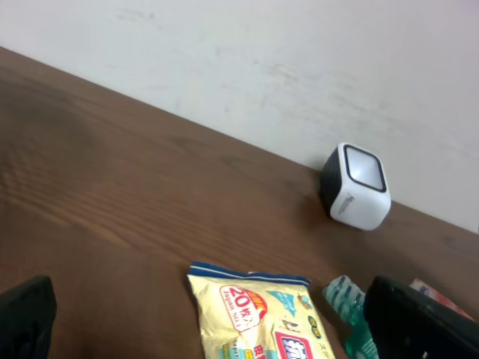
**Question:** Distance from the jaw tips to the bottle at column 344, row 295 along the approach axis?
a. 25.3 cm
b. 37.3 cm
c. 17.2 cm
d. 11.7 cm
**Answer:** c

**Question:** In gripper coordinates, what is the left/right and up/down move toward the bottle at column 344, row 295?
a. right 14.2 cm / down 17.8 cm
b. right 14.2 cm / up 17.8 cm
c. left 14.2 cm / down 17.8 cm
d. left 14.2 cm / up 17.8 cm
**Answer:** a

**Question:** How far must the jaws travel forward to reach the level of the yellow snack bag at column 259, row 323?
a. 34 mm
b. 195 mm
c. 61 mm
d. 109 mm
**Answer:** d

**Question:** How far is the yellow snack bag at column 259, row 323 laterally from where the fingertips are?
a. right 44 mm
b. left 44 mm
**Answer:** a

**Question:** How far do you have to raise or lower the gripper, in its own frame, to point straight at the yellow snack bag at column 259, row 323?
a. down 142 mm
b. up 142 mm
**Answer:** a

